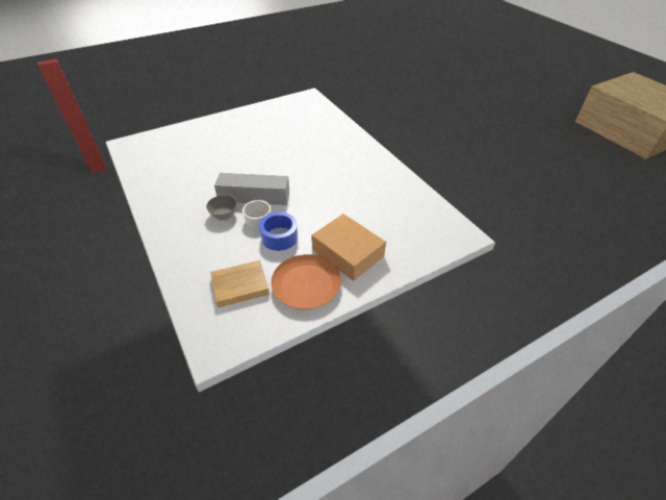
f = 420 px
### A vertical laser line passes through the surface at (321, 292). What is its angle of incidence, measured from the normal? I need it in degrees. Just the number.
1

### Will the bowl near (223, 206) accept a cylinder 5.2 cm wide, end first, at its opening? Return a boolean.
True

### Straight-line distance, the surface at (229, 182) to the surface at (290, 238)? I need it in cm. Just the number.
27.3

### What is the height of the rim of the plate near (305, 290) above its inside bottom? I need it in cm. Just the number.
1.6

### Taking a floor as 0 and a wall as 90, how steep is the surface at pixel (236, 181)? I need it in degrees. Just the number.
2

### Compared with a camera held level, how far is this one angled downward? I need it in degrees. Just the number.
47

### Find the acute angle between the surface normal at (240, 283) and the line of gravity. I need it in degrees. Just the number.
0

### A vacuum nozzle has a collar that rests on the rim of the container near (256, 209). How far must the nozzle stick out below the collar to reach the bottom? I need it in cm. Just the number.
3.7

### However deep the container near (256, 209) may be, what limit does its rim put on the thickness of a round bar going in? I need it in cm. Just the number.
7.0

